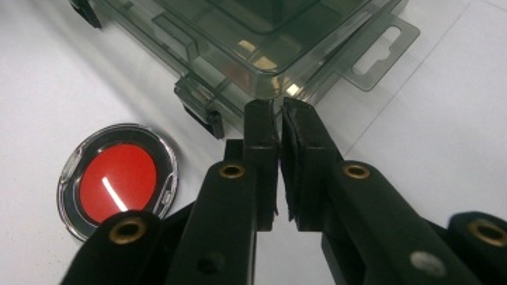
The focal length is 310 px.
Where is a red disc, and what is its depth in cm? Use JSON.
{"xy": [117, 186], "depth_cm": 15.0}
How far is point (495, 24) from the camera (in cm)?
17.4
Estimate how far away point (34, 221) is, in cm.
15.5
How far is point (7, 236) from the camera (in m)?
0.153
